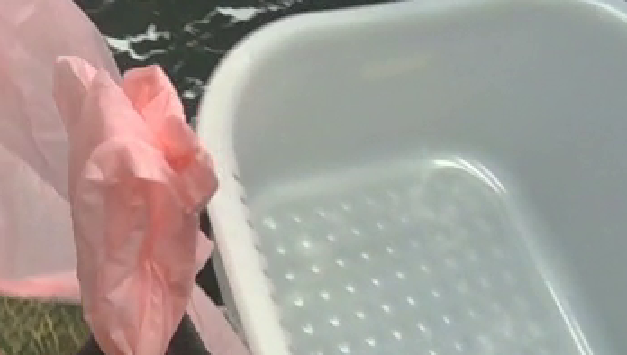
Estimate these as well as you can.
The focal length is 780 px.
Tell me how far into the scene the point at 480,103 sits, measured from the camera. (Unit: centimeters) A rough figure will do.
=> 53
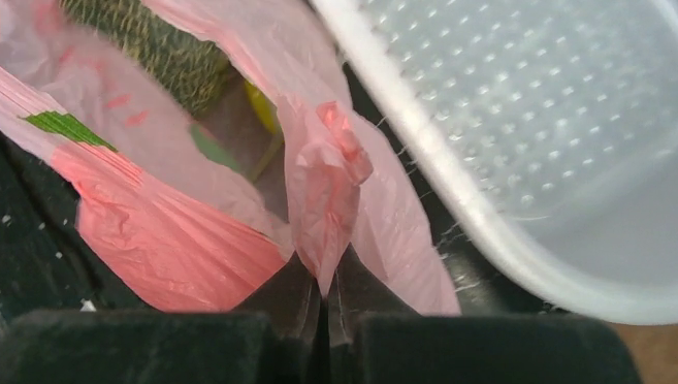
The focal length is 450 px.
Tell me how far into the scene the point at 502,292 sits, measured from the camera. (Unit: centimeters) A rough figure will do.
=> 33
